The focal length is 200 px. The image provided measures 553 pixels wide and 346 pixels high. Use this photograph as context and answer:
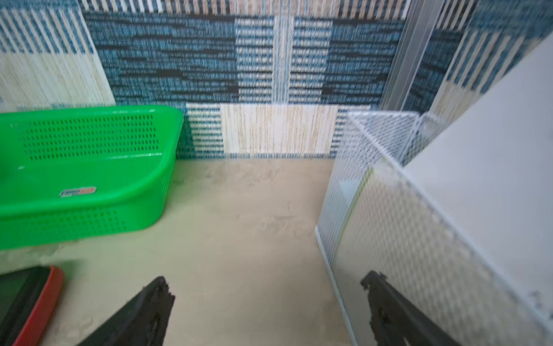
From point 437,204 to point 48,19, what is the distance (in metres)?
0.579

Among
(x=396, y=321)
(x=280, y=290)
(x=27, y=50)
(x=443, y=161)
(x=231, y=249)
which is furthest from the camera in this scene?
(x=27, y=50)

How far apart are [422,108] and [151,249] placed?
0.493m

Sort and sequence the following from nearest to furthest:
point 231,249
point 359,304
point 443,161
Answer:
point 443,161 < point 359,304 < point 231,249

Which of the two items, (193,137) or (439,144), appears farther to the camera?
(193,137)

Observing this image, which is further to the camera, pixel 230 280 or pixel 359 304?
pixel 230 280

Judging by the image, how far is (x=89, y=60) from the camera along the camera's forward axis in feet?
1.196

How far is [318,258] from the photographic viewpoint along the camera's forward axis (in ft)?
0.933

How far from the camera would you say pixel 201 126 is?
450 millimetres

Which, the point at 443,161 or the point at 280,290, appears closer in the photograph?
the point at 443,161

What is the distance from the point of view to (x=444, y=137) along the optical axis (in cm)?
15.8

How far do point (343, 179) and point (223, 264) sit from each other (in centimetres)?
18.3

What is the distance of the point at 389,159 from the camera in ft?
0.502

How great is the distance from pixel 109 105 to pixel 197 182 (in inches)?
9.63

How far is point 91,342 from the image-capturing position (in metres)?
0.059

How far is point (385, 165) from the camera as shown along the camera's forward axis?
15.9cm

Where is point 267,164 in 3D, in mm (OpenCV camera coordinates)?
(-21, -17, 448)

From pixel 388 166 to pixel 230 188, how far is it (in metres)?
0.285

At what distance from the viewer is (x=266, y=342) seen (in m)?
0.208

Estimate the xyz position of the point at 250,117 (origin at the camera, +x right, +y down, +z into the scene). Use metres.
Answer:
(-0.059, -0.115, 0.451)

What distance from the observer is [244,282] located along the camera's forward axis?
0.253m

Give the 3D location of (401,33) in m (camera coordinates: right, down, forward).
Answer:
(0.231, -0.243, 0.391)

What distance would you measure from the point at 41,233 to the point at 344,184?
383 mm
